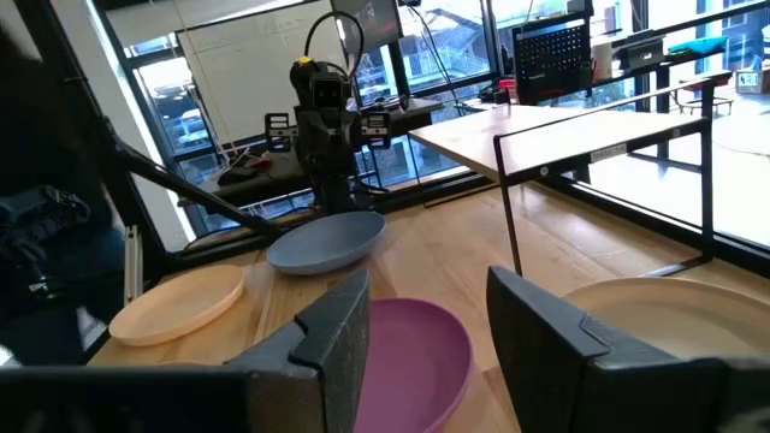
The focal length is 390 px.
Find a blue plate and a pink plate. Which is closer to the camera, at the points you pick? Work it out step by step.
Blue plate: at (332, 241), depth ~ 68.1 cm
Pink plate: at (421, 353), depth ~ 36.1 cm
Comparison: 36.1 < 68.1
Closer: pink plate
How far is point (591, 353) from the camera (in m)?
0.061
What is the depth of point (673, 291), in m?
0.357
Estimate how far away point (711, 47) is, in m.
2.686
